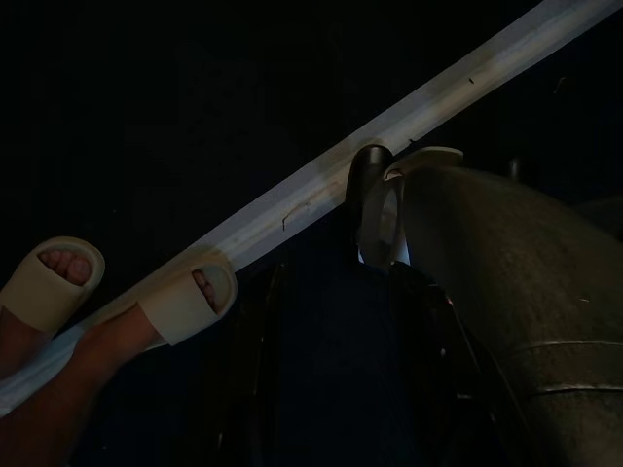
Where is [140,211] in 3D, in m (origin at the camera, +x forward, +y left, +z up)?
(0.575, 0.253, 0.031)

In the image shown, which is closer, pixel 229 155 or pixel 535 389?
pixel 535 389

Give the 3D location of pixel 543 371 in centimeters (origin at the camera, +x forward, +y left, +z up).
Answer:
(8.7, -5.1, -3.1)

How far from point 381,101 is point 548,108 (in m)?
0.24

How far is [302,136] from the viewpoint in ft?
1.86

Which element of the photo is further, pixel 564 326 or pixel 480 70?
pixel 480 70

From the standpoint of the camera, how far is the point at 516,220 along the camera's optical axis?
0.13 m

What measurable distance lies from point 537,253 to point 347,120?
0.48 meters

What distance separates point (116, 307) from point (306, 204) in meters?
0.32

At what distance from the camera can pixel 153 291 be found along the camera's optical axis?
0.56 metres

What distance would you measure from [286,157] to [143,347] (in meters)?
0.34

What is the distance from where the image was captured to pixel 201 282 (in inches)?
22.49

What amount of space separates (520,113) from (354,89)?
0.775ft

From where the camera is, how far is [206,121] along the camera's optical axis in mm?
554

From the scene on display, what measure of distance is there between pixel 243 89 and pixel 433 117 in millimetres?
268

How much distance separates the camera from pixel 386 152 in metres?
0.55

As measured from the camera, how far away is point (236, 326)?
0.08 m

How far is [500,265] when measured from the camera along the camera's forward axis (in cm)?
11.8

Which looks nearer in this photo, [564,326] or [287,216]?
[564,326]

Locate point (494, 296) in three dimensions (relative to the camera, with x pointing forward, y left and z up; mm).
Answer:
(111, -51, -18)

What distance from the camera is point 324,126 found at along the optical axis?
1.854ft
